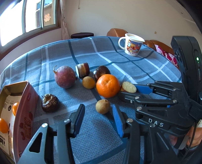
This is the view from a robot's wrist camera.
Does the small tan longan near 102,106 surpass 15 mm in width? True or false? True
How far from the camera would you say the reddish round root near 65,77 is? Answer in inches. 5.6 in
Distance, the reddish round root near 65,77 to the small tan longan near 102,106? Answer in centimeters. 9.0 cm
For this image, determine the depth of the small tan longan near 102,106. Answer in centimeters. 12.3 cm
